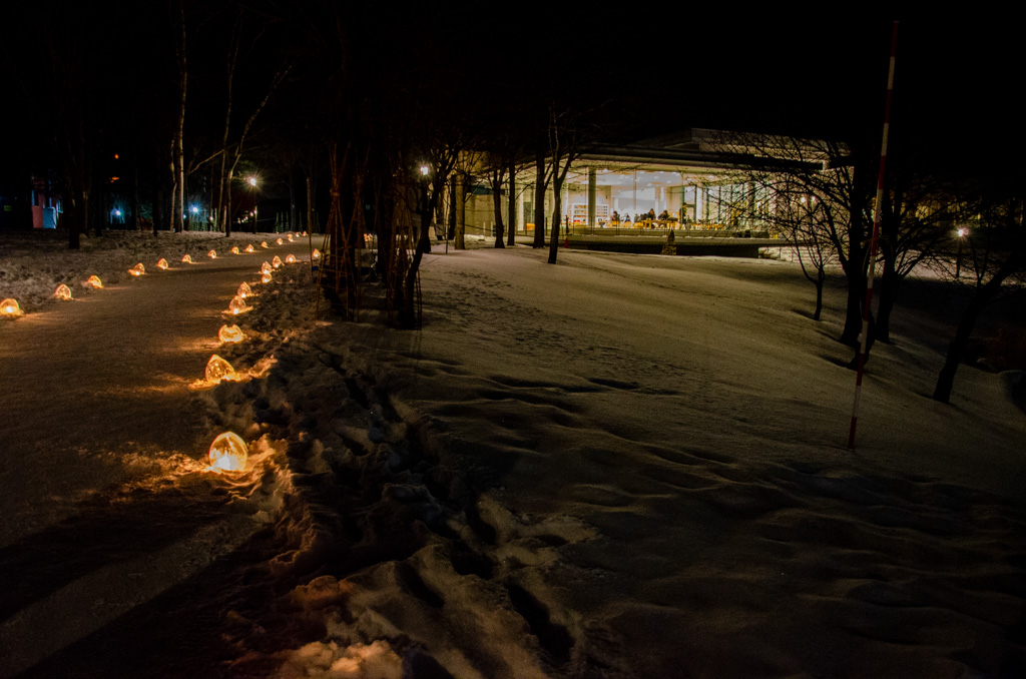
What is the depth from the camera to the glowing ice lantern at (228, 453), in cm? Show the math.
Opposite edges: (228, 431), (228, 471)
Physical size across the view ≈ 25.5 cm
Apparent size = 471 - 431 = 40 px
Focal length ≈ 680 px
Distance = focal length * physical size / apparent size = 680 * 25.5 / 40 = 433.5 cm
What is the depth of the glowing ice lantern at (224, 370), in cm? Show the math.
Opposite edges: (204, 377), (239, 377)
Physical size across the view ≈ 32.0 cm
Apparent size = 239 - 204 = 35 px
Distance = focal length * physical size / apparent size = 680 * 32.0 / 35 = 621.7 cm
